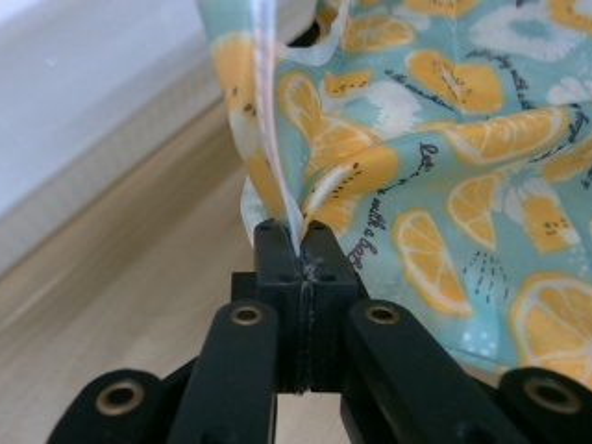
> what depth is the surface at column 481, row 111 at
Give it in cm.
roughly 22.5 cm
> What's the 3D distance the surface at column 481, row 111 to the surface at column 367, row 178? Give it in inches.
roughly 3.6 in
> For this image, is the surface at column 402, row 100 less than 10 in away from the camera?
yes
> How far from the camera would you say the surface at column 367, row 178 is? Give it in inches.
roughly 7.1 in
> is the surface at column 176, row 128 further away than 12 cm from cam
yes
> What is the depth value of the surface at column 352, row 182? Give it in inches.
roughly 7.0 in
